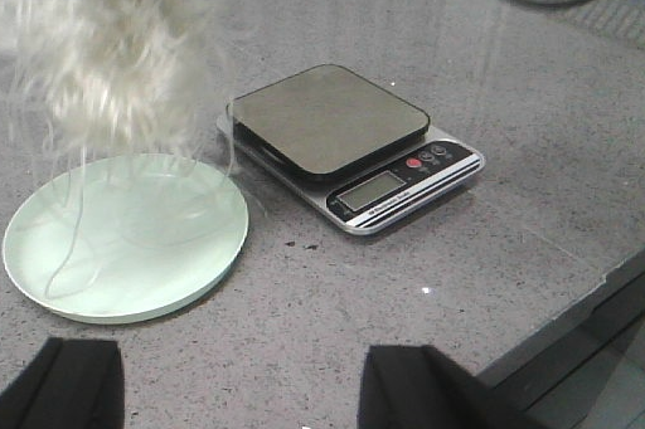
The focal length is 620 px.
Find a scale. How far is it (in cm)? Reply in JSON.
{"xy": [360, 154], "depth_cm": 49.4}
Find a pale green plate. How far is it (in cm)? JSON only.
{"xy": [161, 227], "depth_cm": 48.4}
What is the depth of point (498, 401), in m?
0.088
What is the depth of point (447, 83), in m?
0.638
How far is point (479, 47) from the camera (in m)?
0.694
